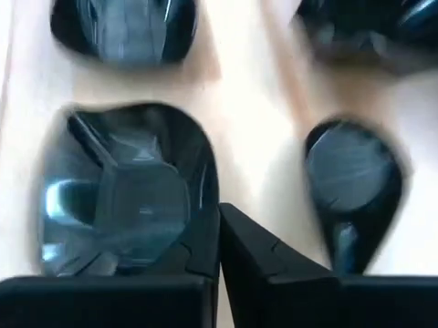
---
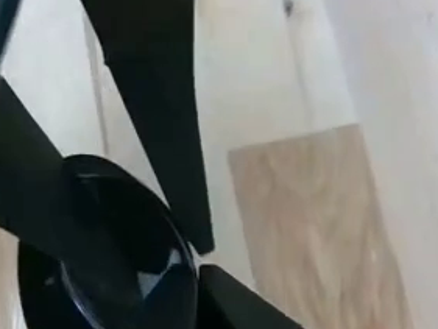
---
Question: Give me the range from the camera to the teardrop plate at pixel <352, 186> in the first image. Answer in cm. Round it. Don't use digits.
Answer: fifteen centimetres

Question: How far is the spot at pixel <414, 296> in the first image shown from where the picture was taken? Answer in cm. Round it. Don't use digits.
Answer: four centimetres

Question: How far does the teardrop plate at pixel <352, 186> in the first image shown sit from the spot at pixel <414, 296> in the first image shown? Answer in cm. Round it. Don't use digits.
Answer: twelve centimetres

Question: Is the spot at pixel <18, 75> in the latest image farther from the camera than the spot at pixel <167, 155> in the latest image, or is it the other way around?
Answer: the spot at pixel <18, 75> in the latest image

